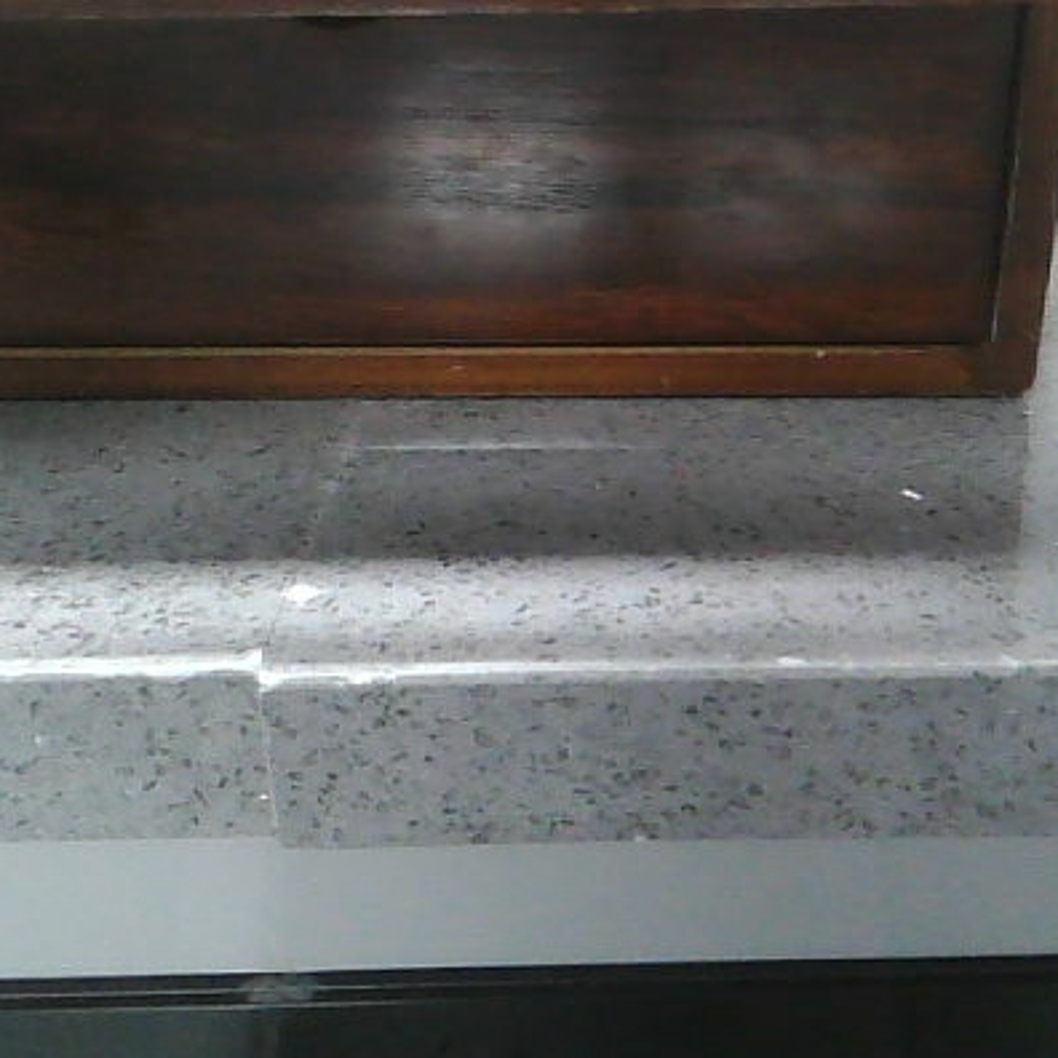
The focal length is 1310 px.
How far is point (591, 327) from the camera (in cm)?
34.1
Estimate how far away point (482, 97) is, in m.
0.318
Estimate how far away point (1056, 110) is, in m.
0.314
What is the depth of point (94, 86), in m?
0.317
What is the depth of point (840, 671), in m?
0.237
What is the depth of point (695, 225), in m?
0.331
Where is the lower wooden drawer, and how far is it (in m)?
(637, 180), 0.327 m
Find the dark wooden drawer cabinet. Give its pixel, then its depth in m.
(28, 140), 0.322 m
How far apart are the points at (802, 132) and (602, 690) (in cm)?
15.3
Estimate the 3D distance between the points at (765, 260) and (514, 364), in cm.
7.0
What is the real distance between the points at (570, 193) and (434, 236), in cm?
3.6
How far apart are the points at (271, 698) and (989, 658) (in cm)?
13.1
